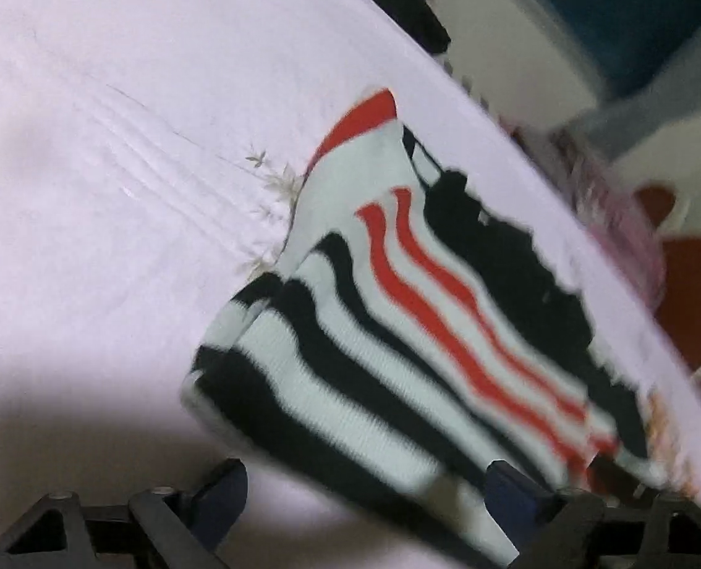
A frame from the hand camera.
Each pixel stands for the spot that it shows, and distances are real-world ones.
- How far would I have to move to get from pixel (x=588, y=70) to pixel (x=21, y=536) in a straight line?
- 210.8 cm.
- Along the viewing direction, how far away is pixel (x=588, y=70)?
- 161.2 cm.
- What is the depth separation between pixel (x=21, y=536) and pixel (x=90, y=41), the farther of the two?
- 11.5 cm.
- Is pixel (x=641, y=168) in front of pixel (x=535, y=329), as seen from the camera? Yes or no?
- No.
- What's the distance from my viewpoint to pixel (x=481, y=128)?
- 48.3 cm.
